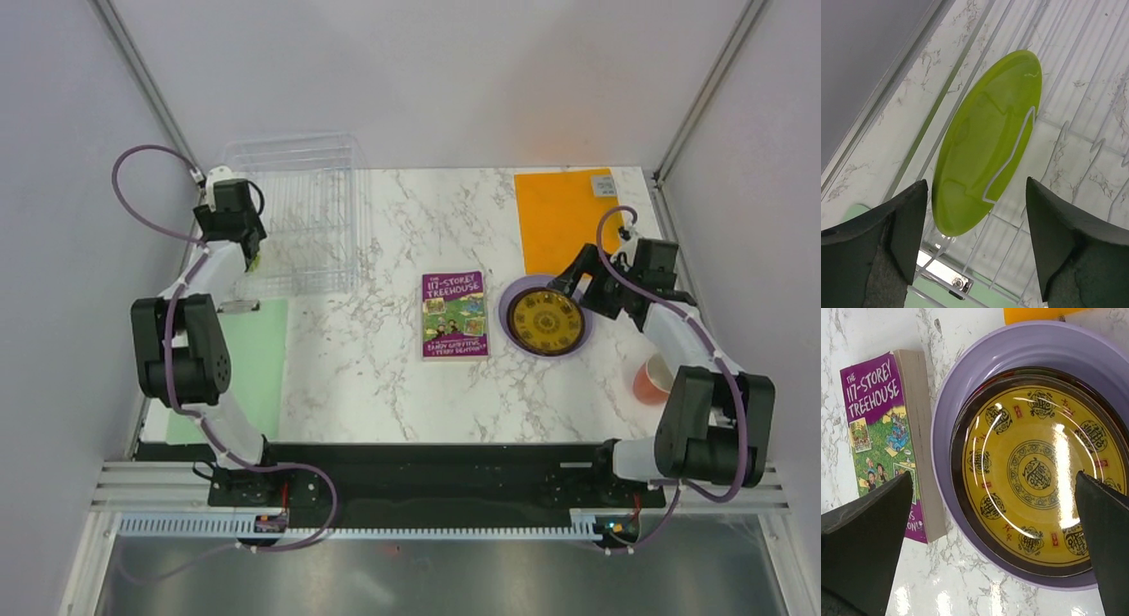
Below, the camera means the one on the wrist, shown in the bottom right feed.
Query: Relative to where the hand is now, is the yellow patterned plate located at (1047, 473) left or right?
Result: right
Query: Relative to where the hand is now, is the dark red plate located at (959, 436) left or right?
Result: left
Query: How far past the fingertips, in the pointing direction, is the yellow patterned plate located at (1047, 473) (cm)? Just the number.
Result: 4.3
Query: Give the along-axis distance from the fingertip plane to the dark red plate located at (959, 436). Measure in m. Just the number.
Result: 0.087
